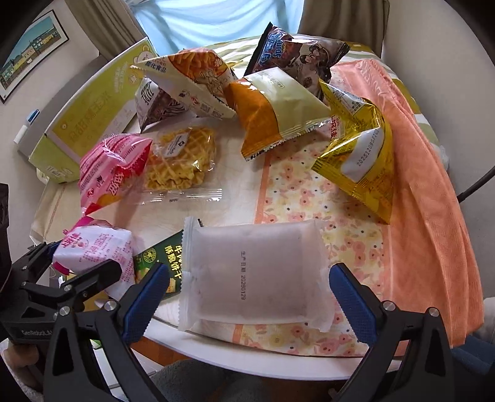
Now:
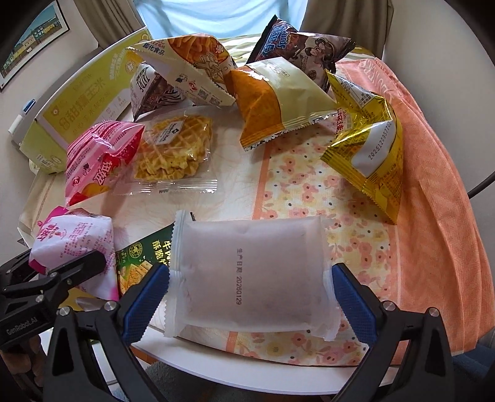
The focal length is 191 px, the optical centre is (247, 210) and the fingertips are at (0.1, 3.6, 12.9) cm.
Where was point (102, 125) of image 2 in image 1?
[112, 139]
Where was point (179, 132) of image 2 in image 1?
[185, 144]
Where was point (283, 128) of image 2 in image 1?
[281, 138]
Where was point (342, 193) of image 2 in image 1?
[336, 196]
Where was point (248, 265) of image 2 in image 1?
[251, 265]
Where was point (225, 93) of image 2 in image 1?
[226, 107]
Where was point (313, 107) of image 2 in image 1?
[308, 115]
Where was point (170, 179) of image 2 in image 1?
[179, 189]
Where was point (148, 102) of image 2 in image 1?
[153, 114]
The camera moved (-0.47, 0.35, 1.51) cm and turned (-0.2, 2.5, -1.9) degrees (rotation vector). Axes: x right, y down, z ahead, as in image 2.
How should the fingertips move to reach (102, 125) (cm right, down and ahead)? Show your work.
In image 1: (112, 139)
Lens distortion: too large to triangulate
Depth by eye ≈ 13.1 cm
Right of the camera ≈ -14.1 cm
Down from the camera ≈ -8.3 cm
Offset = (right, down, depth) - fingertips = (-14.1, -8.3, 13.1) - (0.1, 3.6, 12.9) = (-14.2, -11.9, 0.2) cm
Between the fingers? no
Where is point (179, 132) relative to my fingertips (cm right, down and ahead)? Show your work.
In image 1: (185, 144)
Lens distortion: too large to triangulate
Depth by eye ≈ 15.5 cm
Right of the camera ≈ -6.2 cm
Down from the camera ≈ -7.1 cm
Offset = (right, down, depth) - fingertips = (-6.2, -7.1, 15.5) - (0.1, 3.6, 12.9) = (-6.3, -10.7, 2.6) cm
Between the fingers? no
